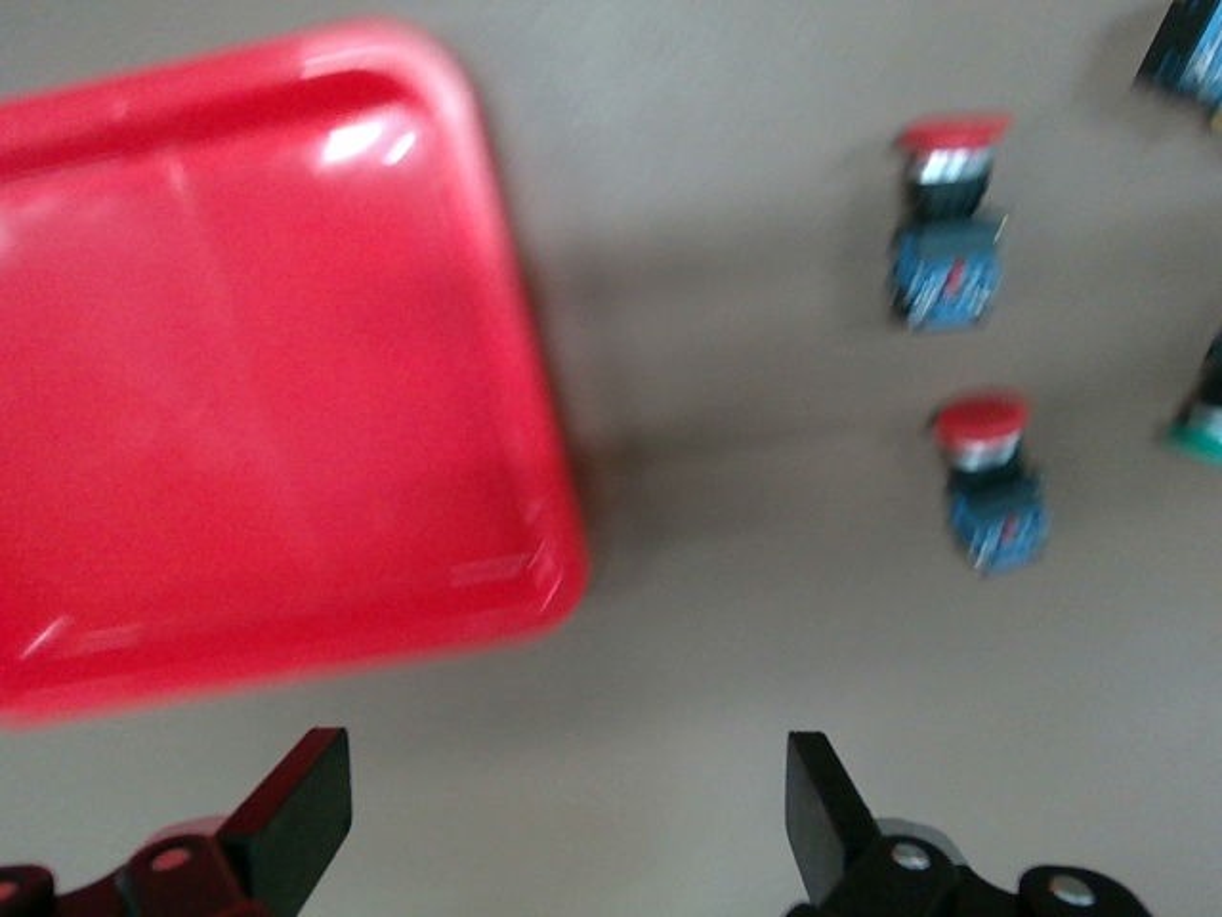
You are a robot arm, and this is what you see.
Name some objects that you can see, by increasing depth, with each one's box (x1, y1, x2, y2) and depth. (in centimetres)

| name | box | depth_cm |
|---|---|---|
| blue bottle with red cap | [892, 113, 1012, 331] | 30.3 |
| red plastic tray | [0, 23, 586, 718] | 34.1 |
| blue bottle with red cap | [934, 392, 1050, 573] | 34.3 |

